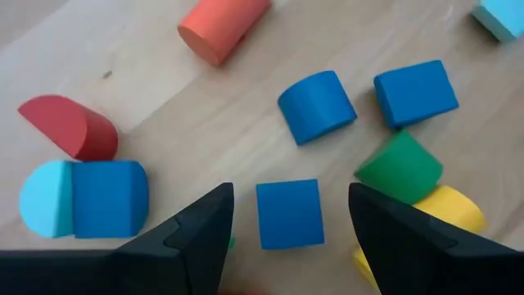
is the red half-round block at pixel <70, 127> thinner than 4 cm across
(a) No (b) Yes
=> b
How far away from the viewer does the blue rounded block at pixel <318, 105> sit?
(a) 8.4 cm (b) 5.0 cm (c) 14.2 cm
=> c
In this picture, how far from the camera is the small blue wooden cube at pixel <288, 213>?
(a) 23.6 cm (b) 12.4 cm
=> b
